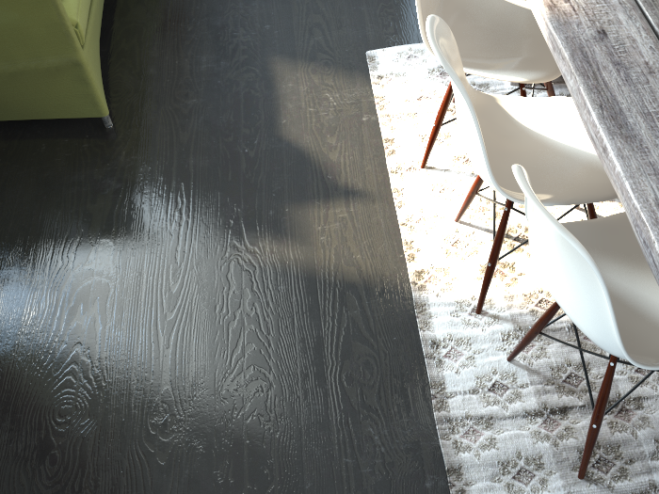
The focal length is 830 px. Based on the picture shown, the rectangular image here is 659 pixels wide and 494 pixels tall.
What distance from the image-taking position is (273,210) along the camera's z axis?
278cm

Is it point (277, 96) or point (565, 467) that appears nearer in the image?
point (565, 467)

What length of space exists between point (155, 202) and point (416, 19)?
4.63 ft

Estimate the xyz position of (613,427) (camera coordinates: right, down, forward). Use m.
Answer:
(0.72, 0.46, 2.06)

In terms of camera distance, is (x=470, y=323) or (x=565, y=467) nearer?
(x=565, y=467)

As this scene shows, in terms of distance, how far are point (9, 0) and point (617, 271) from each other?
2.12m

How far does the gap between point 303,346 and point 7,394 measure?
0.83 meters

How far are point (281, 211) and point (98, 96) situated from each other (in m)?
0.86

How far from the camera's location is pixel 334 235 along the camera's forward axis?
2.67 metres

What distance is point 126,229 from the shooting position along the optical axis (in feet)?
9.13

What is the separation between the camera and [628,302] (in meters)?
1.85

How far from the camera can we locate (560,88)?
3.09 meters

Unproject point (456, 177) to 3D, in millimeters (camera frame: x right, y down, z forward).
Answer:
(426, -234, 2798)

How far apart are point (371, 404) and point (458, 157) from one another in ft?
3.40

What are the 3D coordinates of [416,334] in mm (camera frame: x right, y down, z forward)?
(247, 249, 2351)

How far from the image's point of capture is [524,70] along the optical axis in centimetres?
247

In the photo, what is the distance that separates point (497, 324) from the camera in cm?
234

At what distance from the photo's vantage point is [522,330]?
2.31 m

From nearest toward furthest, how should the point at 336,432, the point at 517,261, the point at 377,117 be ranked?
the point at 336,432 → the point at 517,261 → the point at 377,117

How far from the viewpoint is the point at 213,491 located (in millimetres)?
2069

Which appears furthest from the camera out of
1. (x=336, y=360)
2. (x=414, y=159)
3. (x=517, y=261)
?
(x=414, y=159)

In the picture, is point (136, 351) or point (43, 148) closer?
point (136, 351)

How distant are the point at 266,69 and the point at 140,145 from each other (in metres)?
0.62
